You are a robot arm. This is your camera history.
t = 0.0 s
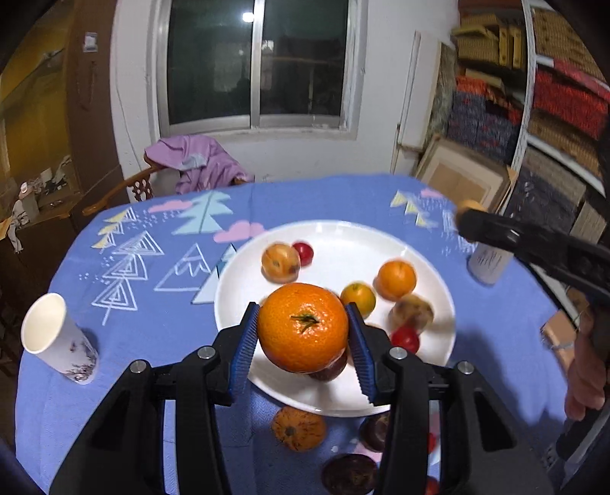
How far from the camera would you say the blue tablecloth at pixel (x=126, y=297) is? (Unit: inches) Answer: 9.5 inches, roughly.
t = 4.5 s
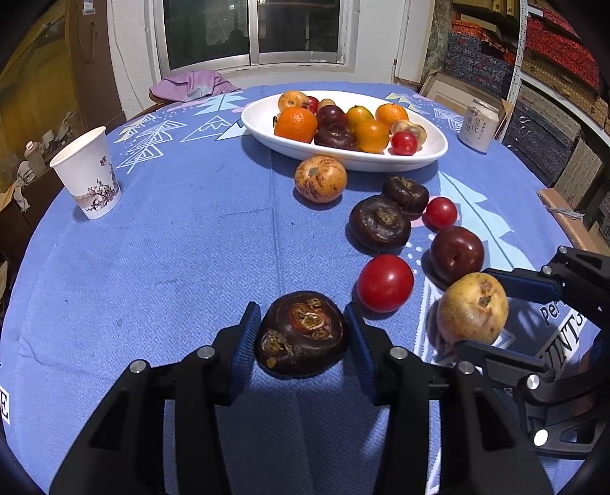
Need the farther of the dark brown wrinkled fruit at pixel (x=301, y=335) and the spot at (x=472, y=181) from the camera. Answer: The spot at (x=472, y=181).
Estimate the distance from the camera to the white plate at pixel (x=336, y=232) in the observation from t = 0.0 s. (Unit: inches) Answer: 12.9 inches.
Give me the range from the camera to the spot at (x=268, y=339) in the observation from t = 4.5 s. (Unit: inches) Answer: Depth: 3.8 inches.
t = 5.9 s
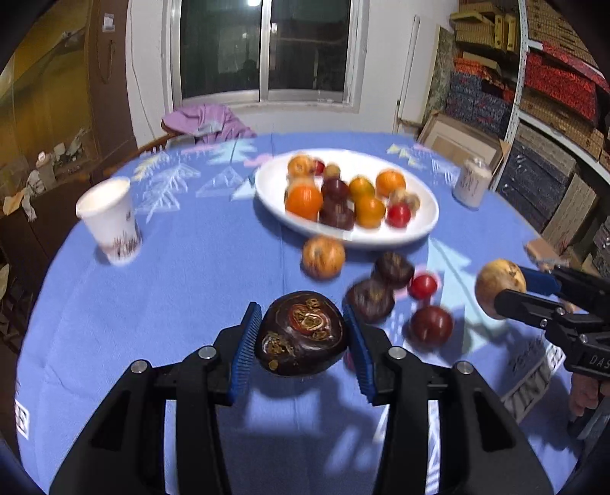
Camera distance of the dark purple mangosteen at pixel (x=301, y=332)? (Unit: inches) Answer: The depth is 3.9 inches.
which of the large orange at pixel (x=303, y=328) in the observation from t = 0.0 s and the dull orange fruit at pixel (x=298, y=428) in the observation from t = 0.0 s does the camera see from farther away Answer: The dull orange fruit is further.
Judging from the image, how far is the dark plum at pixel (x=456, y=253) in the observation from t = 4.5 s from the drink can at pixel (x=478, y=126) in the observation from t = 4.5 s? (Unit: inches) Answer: Around 13.1 inches, point to point.
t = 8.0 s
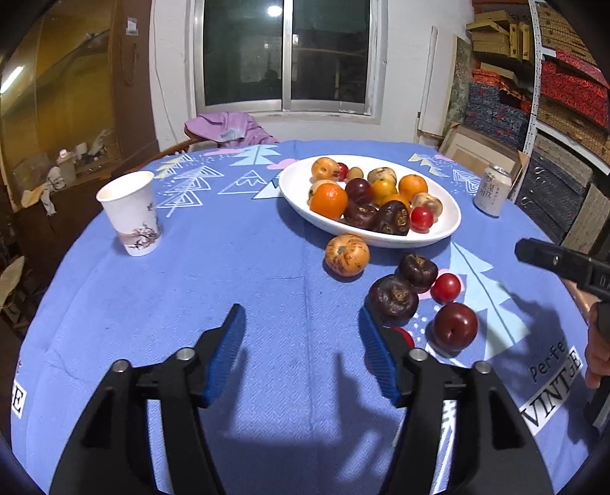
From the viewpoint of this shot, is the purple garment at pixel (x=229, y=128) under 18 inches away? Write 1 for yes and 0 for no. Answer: 0
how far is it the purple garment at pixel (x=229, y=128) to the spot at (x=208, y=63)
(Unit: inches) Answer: Roughly 24.8 inches in a straight line.
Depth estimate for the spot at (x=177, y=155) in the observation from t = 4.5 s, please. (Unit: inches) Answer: About 9.9 inches from the camera.
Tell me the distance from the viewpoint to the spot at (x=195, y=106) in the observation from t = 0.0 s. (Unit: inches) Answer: Somewhere near 41.5 inches.
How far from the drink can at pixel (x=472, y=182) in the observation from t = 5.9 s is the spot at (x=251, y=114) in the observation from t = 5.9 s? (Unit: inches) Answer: Approximately 48.3 inches.
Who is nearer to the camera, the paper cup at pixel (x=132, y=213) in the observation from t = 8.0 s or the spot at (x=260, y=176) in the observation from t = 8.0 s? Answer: The paper cup at pixel (x=132, y=213) in the observation from t = 8.0 s is closest.
